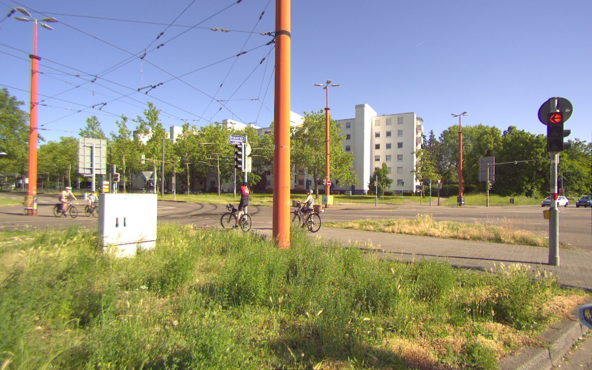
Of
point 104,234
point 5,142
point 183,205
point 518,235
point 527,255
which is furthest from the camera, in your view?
point 5,142

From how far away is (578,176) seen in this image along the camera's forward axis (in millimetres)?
61099

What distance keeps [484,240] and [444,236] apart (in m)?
1.23

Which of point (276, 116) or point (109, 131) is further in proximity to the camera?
point (109, 131)

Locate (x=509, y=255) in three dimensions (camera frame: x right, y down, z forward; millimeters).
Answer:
(4966, 1552, 7142)

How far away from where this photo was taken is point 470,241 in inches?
359

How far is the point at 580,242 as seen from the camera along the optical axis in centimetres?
920

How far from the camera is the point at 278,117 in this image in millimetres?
7622

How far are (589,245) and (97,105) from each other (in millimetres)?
19831

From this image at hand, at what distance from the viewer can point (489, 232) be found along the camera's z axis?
10.2 meters

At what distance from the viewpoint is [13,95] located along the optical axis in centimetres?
5587

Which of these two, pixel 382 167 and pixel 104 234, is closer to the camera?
pixel 104 234

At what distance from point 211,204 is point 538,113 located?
28563 mm

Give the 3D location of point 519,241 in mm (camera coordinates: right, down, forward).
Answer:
(6748, 1599, 9250)

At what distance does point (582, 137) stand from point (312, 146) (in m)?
64.9

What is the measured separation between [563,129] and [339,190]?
6695 cm

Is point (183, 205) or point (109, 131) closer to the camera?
point (183, 205)

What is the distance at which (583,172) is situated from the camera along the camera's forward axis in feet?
197

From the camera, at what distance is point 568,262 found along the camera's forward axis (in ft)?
21.3

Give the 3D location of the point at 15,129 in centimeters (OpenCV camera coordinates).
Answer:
(-5747, -1139, 6168)

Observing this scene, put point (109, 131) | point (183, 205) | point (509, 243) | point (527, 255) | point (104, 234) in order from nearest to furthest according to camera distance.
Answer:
point (104, 234), point (527, 255), point (509, 243), point (183, 205), point (109, 131)

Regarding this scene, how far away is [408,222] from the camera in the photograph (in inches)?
504

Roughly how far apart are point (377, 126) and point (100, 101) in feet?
217
